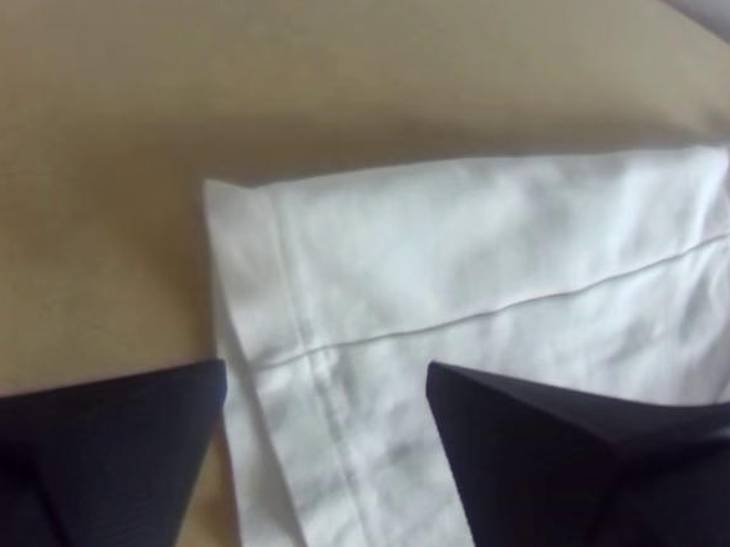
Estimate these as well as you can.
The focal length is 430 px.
Input: Which one is less deep in the scene, the spot at pixel [403, 76] or the spot at pixel [98, 378]?
(A) the spot at pixel [98, 378]
(B) the spot at pixel [403, 76]
Output: (A)
Input: Which one is less deep in the scene, the spot at pixel [340, 427] or the spot at pixel [112, 459]?
(A) the spot at pixel [340, 427]
(B) the spot at pixel [112, 459]
Output: (B)
Input: How far away from the viewer does the spot at pixel [583, 331] sit?
(A) 24.3 cm
(B) 15.2 cm
Output: (B)
Input: Depth reading at the spot at pixel [376, 170]?
(A) 24.2 cm
(B) 13.8 cm
(C) 42.4 cm
(D) 74.4 cm
Output: (B)
